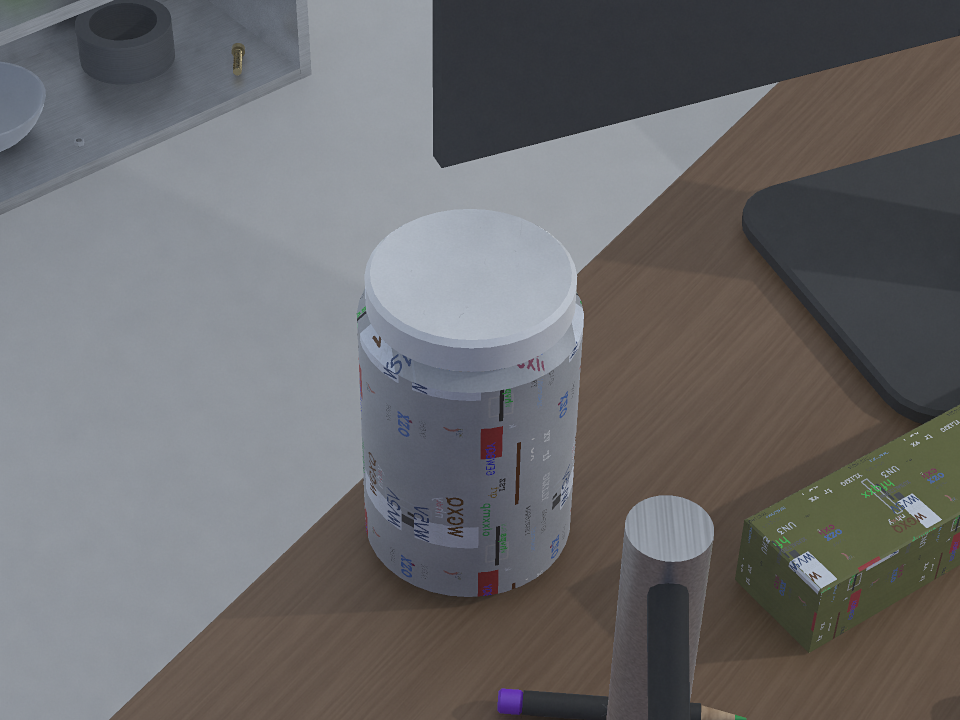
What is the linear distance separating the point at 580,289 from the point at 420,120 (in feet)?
4.182

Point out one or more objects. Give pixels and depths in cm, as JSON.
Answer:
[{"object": "pen", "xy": [580, 706], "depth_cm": 70.1}]

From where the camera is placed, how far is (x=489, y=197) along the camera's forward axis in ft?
6.668

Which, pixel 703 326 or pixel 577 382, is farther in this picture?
pixel 703 326

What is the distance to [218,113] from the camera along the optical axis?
213.0 cm

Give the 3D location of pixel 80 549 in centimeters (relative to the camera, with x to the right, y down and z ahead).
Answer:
(-34.6, 16.4, 166.6)

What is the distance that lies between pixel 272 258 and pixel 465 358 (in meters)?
1.315

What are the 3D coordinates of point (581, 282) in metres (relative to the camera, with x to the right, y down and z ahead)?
(0.047, -0.036, 0.887)

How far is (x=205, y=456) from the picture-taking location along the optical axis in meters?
1.749

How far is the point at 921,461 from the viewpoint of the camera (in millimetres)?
755

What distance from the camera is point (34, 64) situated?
2175 mm

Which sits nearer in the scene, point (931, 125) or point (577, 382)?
point (577, 382)

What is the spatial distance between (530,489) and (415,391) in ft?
0.219

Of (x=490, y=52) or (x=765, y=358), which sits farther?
(x=765, y=358)

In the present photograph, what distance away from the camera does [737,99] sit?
2169 mm

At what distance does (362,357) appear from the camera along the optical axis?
2.271ft

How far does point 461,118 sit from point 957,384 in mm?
264

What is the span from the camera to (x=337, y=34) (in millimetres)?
2254
